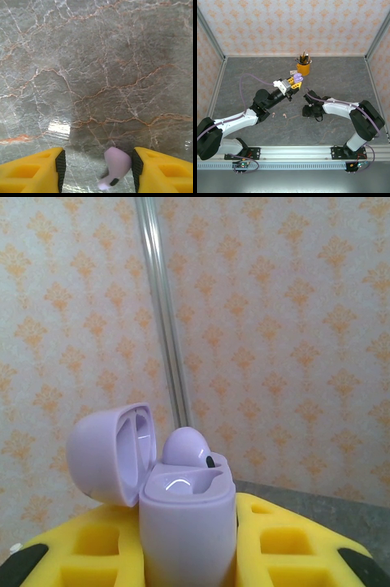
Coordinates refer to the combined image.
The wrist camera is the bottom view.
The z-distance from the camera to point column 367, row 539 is 513 millimeters.
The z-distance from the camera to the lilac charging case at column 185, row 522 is 58 millimeters.
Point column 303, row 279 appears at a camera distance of 623 millimeters.
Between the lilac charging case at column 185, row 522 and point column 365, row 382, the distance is 639 millimeters.
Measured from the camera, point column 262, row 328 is 696 millimeters away.
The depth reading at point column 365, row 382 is 607 millimeters.
